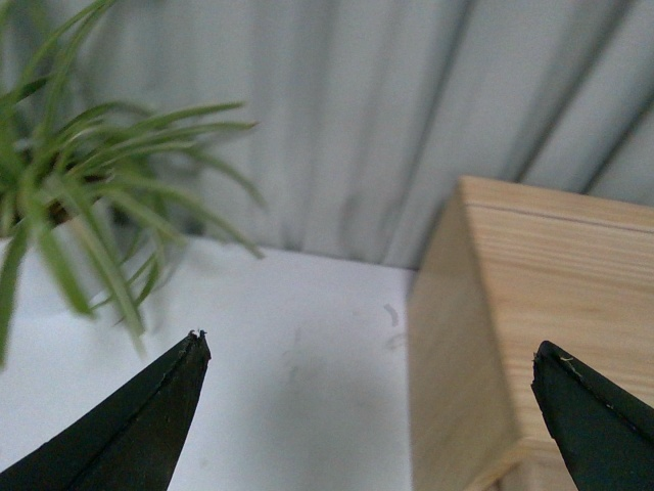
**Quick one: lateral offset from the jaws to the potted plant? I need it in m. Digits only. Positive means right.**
-0.270

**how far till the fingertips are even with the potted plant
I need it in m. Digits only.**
0.320

